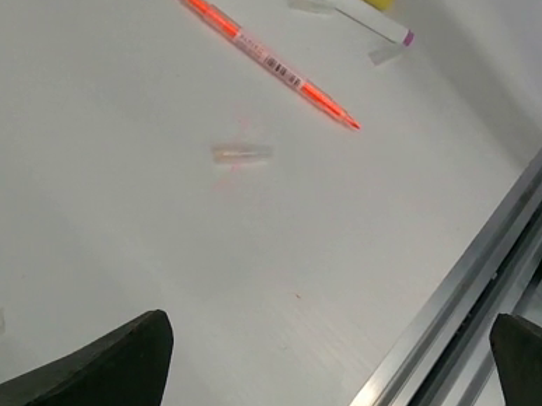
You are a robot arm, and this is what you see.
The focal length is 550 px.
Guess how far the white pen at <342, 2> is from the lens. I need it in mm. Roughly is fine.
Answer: 394
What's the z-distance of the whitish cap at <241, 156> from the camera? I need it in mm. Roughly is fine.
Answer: 309
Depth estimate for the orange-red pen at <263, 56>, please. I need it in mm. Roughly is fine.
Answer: 341
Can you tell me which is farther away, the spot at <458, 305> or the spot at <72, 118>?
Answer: spot at <458, 305>
